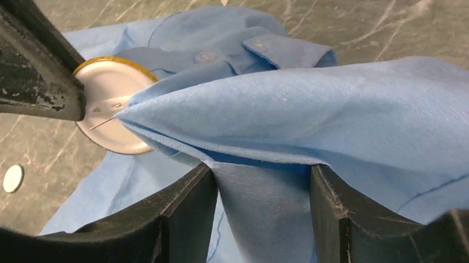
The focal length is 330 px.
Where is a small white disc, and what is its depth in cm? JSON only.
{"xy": [13, 179], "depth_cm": 49.3}
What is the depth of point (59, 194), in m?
0.447
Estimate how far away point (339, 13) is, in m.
0.347
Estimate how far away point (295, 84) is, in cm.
12.9
